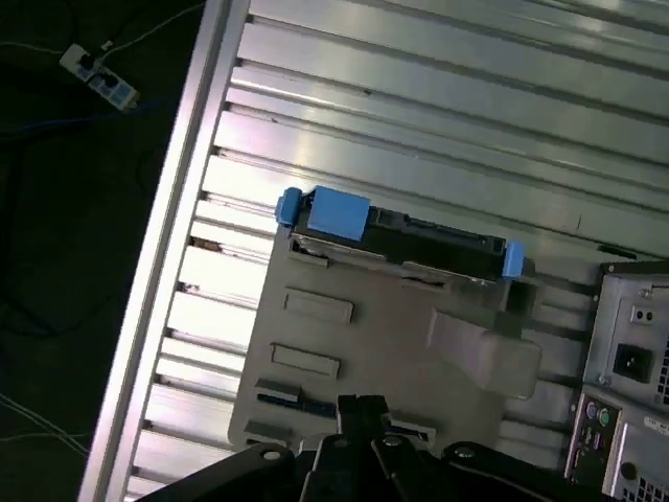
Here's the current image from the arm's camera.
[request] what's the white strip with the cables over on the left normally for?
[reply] powering several devices from one outlet
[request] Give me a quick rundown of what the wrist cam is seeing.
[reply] Looking down at a shiny grooved metal table with a grey plastic panel on it, and a black part with blue ends lying along the panel's top edge. The back of a desktop computer is partly visible at the right, and the dark gripper pokes in from the bottom. Off the table to the left it's dark, with some cables and a white power strip.
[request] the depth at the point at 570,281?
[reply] Approx. 14.0 in
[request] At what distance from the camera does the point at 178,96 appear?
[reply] Approx. 47.2 in
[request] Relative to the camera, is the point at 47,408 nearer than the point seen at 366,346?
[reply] No
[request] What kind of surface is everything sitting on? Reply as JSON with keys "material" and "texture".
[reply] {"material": "metal, looks like aluminium", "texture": "ridged with parallel grooves"}
